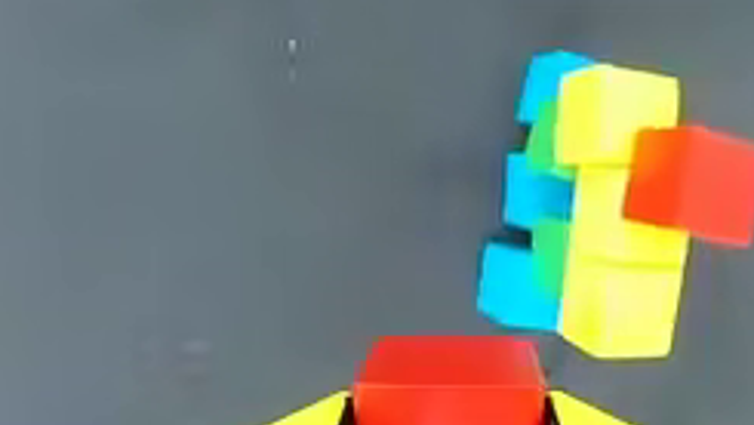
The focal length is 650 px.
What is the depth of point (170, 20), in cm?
23.6
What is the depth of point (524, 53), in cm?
28.0
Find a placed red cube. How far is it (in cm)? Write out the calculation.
Position in the image: (697, 186)
Edge pixels: (683, 233), (711, 129)
Size in pixels = sqrt((711 - 683)^2 + (233 - 129)^2) = 108 px
Physical size ≈ 3.0 cm
Distance from the camera = focal length * physical size / size in pixels = 650 * 3.0 / 108 = 18.1 cm
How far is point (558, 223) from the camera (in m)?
0.235
